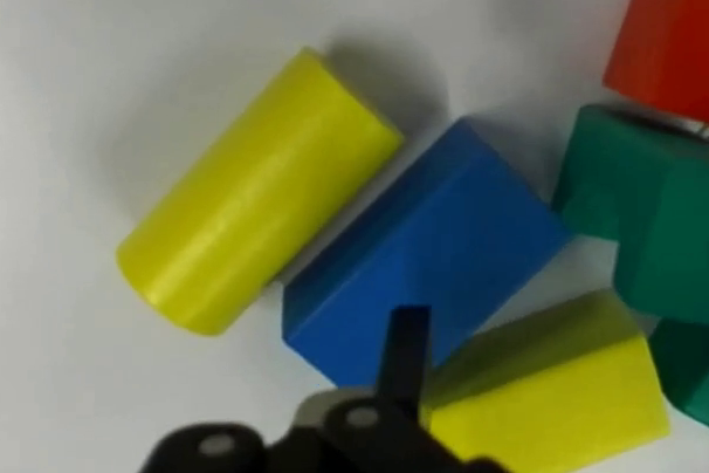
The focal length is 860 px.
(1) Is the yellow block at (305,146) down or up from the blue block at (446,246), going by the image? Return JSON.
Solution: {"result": "up"}
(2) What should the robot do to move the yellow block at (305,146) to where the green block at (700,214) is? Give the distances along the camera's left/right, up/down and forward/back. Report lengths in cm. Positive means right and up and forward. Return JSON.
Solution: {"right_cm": 7.4, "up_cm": -1.4, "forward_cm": -1.5}
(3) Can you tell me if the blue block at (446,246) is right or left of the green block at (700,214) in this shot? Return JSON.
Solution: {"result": "left"}
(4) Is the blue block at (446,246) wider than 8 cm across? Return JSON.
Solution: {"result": false}
